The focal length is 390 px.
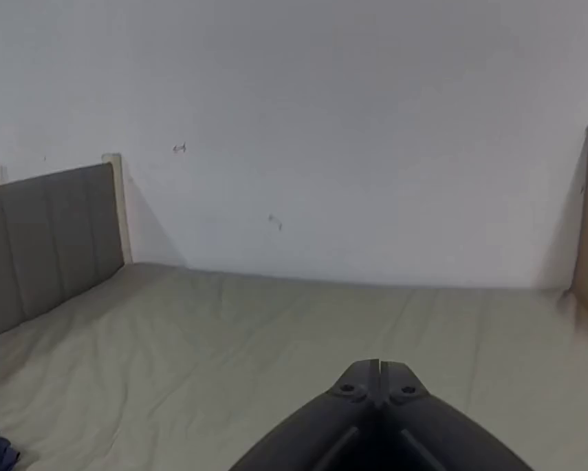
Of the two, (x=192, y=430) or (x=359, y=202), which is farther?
(x=359, y=202)

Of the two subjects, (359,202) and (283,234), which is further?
(283,234)

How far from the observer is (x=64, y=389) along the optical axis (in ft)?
2.188

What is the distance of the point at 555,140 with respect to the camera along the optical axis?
0.894 m

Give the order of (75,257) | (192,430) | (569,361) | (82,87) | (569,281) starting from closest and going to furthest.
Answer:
(192,430) → (569,361) → (569,281) → (75,257) → (82,87)

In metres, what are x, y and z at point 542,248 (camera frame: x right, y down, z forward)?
(0.722, 0.052, 0.989)

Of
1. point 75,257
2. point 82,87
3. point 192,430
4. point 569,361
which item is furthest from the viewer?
point 82,87

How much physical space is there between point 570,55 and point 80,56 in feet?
5.485

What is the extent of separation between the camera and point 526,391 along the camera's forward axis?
59.3 cm

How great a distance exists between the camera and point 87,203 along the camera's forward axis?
46.30 inches

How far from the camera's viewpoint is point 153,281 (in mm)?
1204

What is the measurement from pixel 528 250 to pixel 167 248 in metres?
1.188

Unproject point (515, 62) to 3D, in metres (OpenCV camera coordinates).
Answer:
(0.588, -0.471, 0.870)

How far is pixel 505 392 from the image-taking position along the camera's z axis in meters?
0.604

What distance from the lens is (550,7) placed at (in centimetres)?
78.7

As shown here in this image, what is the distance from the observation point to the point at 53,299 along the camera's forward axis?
1036mm

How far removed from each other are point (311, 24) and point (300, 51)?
0.285ft

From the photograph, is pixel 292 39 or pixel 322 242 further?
pixel 322 242

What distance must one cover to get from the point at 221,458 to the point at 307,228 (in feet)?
2.490

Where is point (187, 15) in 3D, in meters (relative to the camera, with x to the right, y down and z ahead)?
(-0.374, -0.689, 1.116)

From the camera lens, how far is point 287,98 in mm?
1096

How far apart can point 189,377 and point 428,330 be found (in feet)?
1.757

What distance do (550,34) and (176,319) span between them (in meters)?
1.256
